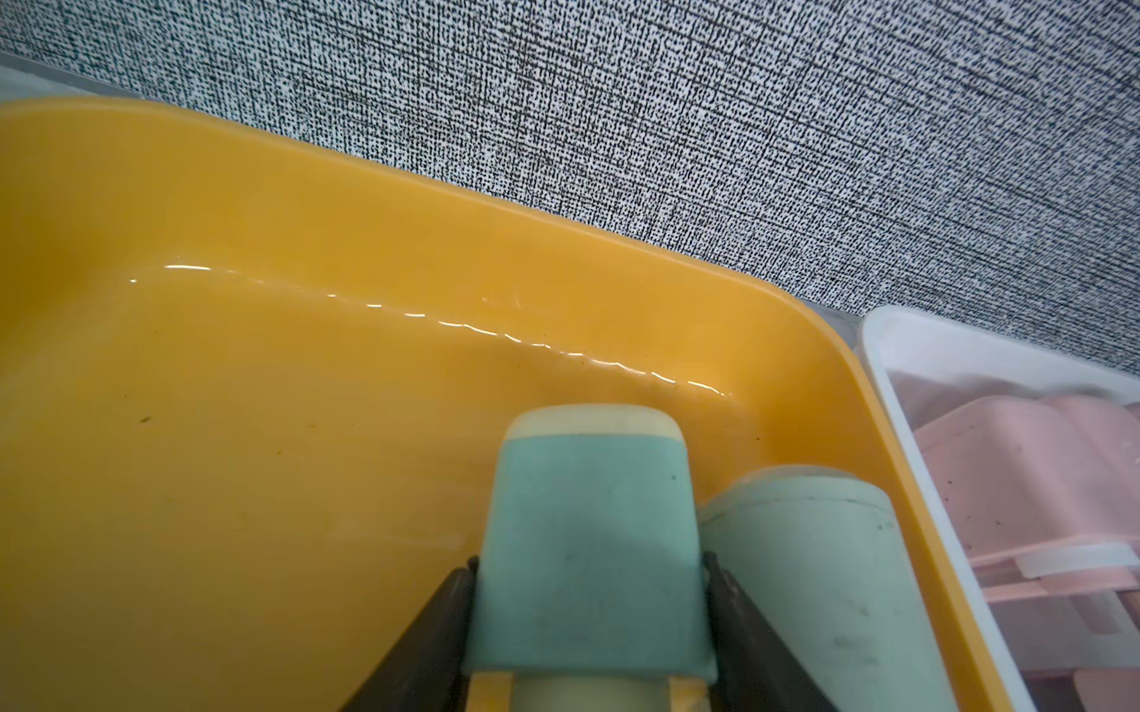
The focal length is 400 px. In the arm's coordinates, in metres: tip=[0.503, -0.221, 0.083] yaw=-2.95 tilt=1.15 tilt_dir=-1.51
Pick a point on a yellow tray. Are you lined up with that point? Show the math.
Yellow tray: pixel (287, 324)
Where the gripper would land if lowered straight down: (583, 587)
Offset right in the image: about -0.125 m
Offset up in the image: about 0.111 m
Image right, in the arm's axes = (cos(yaw), sin(yaw)) = (cos(-2.95), sin(-2.95)) = (-0.982, -0.190)
Image up, in the arm's axes = (-sin(yaw), cos(yaw)) = (0.190, -0.982)
Move = offset right * image right + offset up * image up = -0.125 * (-0.982, -0.190) + 0.111 * (0.190, -0.982) = (0.144, -0.085) m
Goal = tip + move = (0.503, -0.221) + (0.144, -0.085) = (0.647, -0.306) m
Length of the move = sqrt(0.144^2 + (-0.085)^2) = 0.167 m
Lined up (within 0.02 m)? 0.167 >= 0.02, so no
